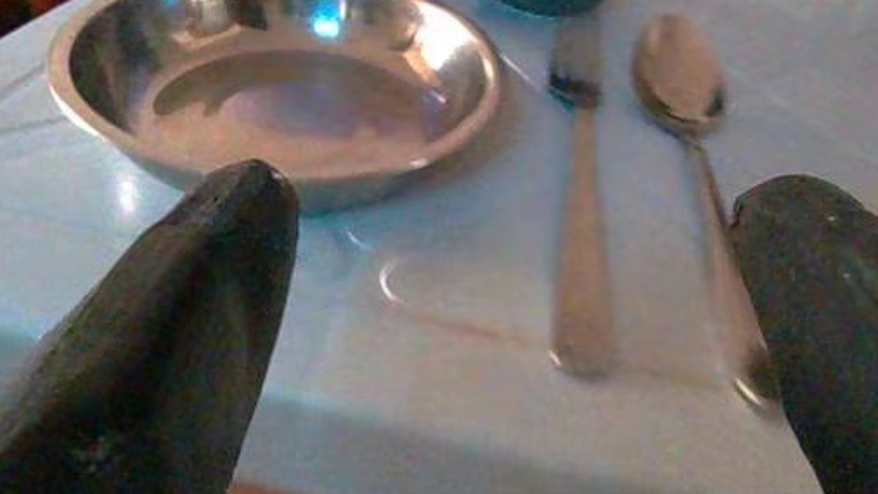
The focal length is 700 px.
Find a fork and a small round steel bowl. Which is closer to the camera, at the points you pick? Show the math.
Fork: at (584, 318), depth ≈ 18.8 cm
Small round steel bowl: at (348, 82), depth ≈ 26.8 cm
Comparison: 18.8 < 26.8
Closer to the camera: fork
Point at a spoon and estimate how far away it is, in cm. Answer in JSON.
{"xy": [676, 73], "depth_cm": 29.0}
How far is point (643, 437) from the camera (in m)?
0.16
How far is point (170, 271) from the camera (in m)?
0.07
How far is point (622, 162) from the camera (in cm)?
25.3
